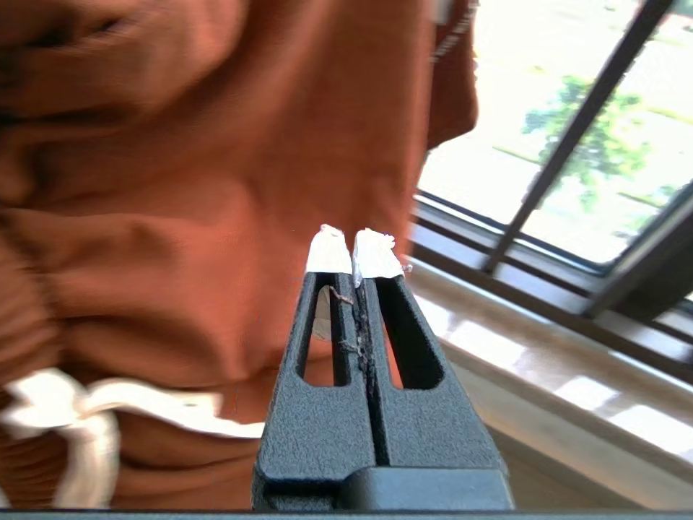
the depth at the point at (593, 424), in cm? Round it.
59 cm, roughly.
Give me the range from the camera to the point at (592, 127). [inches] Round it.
Somewhere near 17 in.
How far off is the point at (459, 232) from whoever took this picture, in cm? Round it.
Estimated at 66 cm.
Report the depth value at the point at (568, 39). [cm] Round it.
42 cm or so.
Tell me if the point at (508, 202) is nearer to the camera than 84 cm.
Yes.
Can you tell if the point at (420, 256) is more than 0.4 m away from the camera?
Yes.
